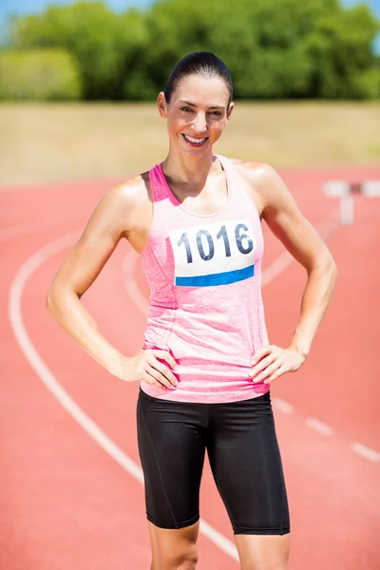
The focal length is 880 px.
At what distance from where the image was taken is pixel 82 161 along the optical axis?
37188mm

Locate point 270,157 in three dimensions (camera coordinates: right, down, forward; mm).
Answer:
(3663, -5831, 39969)

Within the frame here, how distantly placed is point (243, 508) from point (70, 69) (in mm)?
60456

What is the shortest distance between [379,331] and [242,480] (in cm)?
754

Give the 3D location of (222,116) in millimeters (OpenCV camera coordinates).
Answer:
(98, -506, 2627)

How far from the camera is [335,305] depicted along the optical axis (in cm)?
1123

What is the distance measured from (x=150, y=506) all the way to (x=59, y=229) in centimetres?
1721

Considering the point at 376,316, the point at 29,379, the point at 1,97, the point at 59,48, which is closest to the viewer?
the point at 29,379

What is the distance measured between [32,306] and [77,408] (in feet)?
14.7

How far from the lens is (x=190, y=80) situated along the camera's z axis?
257 cm

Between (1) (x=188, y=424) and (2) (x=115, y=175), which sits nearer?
(1) (x=188, y=424)

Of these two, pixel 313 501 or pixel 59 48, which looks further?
pixel 59 48

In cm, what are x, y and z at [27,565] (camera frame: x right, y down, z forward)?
(-89, 154, 480)

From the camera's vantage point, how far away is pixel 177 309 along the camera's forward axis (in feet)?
8.57

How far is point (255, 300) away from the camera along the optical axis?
8.72ft

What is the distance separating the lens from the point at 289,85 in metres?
65.0

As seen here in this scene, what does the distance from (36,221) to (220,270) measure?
61.4ft

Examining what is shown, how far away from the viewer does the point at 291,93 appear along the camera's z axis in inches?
2591

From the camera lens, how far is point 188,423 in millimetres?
2641

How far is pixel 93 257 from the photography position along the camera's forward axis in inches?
106

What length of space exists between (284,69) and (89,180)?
35.4 metres

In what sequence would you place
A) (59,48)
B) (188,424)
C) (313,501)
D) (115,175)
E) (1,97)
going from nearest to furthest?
(188,424)
(313,501)
(115,175)
(1,97)
(59,48)
